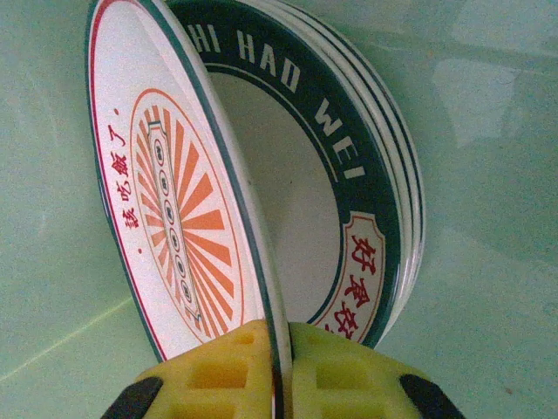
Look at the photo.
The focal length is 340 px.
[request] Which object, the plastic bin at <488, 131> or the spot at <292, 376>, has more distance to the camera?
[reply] It would be the plastic bin at <488, 131>.
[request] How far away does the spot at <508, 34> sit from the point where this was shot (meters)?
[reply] About 0.106 m.
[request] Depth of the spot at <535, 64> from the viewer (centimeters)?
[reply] Close to 10.5 cm.
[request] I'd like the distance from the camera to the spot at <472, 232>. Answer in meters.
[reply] It's about 0.129 m away.
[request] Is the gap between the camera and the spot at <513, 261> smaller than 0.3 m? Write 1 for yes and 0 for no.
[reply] 1
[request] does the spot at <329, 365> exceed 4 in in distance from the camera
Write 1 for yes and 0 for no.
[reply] 0
